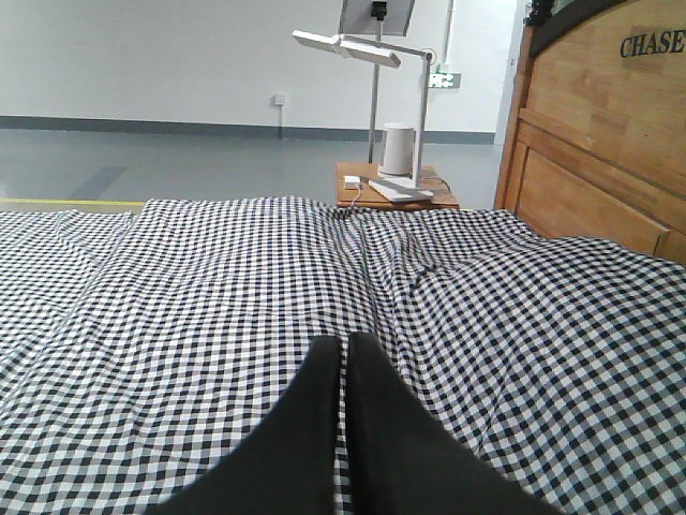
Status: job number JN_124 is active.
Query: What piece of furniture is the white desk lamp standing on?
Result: The small wooden table.
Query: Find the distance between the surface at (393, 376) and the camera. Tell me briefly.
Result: Maybe 9 cm.
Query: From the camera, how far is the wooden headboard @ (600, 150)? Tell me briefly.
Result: About 110 cm.
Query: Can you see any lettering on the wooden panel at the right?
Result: Yes, there is dark lettering on the wooden panel.
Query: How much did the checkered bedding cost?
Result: I can't tell from the photo.
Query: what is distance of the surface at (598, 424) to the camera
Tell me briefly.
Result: 58 cm, roughly.
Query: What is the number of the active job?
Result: The active job number is JN_124.
